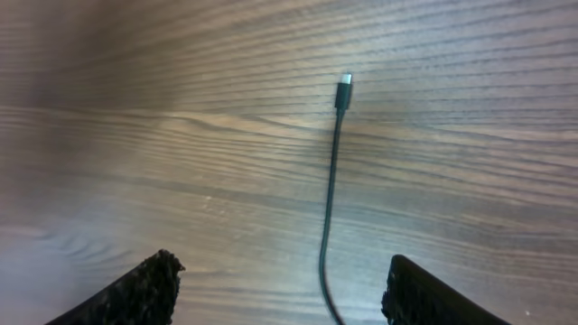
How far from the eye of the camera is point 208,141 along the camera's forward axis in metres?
0.282

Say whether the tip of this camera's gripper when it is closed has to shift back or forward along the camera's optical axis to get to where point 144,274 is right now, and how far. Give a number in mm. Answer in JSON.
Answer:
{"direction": "back", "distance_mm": 21}

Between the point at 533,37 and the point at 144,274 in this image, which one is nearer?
the point at 144,274

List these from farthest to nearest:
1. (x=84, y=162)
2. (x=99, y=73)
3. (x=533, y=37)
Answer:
(x=84, y=162) > (x=99, y=73) > (x=533, y=37)

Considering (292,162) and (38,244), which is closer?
(292,162)

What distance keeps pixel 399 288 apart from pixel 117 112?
31.9 cm

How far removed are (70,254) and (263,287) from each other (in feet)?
0.875

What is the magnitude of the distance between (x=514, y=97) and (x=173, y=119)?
0.929 ft

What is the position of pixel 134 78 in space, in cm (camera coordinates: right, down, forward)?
(-15.3, -8.4, 29.2)

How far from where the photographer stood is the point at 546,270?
0.217 m

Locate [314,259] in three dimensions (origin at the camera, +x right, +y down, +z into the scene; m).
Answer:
(0.026, 0.092, 0.273)

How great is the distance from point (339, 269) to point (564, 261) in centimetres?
16.6

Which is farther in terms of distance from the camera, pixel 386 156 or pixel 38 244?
pixel 38 244

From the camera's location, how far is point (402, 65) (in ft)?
0.718

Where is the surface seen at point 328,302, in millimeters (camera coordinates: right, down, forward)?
(40, 135, 278)

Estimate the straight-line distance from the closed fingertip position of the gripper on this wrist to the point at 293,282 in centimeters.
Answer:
20.7

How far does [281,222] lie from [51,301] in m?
0.378

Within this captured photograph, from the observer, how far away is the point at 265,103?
0.257m

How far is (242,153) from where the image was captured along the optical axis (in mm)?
273

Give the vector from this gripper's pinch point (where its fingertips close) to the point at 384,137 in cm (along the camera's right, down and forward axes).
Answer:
(7.8, -5.4, 13.8)

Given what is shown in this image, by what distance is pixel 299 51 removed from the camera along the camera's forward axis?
9.42 inches

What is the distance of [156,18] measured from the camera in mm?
272

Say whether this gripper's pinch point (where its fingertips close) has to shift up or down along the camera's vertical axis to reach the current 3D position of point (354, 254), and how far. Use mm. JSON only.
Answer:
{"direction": "down", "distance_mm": 48}

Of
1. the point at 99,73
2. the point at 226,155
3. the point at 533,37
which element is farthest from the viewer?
the point at 99,73

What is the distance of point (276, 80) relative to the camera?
250 mm

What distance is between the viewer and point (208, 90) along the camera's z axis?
0.889ft

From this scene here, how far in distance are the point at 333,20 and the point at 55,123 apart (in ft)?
1.085
